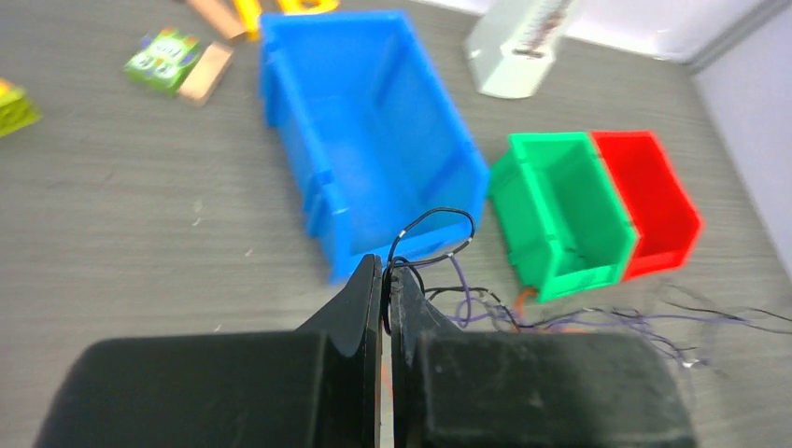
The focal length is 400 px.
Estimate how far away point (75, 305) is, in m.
0.32
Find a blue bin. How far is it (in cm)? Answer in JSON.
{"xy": [386, 161], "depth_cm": 46.8}
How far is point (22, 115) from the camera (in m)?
0.36
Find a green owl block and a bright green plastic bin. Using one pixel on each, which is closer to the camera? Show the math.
Green owl block: pixel (158, 67), depth ~ 40.7 cm
Bright green plastic bin: pixel (570, 233), depth ~ 51.4 cm
Compare the depths: 40.7 < 51.4
Closer to the camera: green owl block
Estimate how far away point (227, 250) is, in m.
0.38
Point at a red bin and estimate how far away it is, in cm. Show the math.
Location: (667, 218)
Opposite edges: (636, 131), (666, 269)
Apparent size = sqrt((666 - 636)**2 + (269 - 131)**2) = 141 px
Real size ~ 17.9 cm
Distance = focal length * real size / apparent size = 400 * 17.9 / 141 = 50.8 cm
